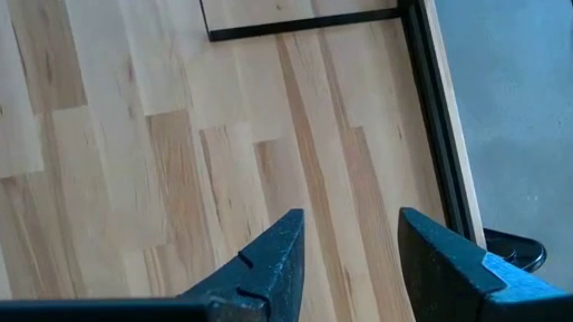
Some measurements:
Estimate depth: the surface at [22, 185].
(a) 166 millimeters
(b) 330 millimeters
b
please estimate depth for the surface at [368, 196]
(a) 373 millimeters
(b) 207 millimeters
(c) 672 millimeters
a
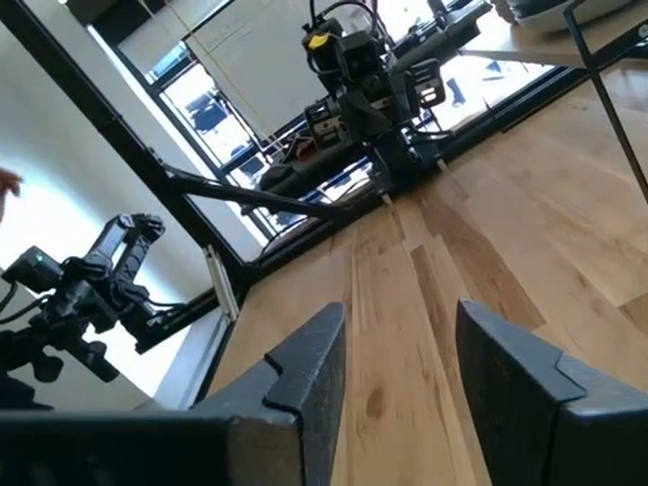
Estimate depth: the surface at [465, 332].
(a) 32 millimeters
(b) 95 millimeters
(c) 55 millimeters
b
please estimate depth for the surface at [182, 20]
(a) 2207 millimeters
(b) 4368 millimeters
(c) 3105 millimeters
(d) 6146 millimeters
c
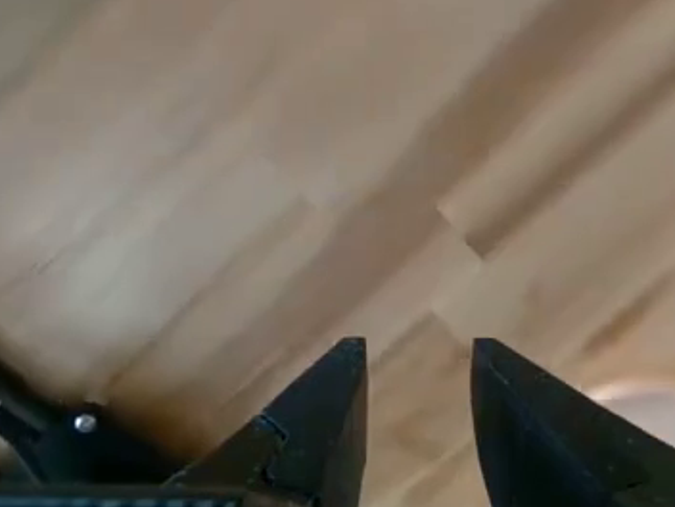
Estimate depth: the surface at [597, 333].
(a) 665 millimeters
(b) 1185 millimeters
(c) 374 millimeters
(d) 2109 millimeters
c
please estimate depth for the surface at [654, 39]
(a) 164 millimeters
(b) 85 millimeters
(c) 320 millimeters
(d) 44 millimeters
c
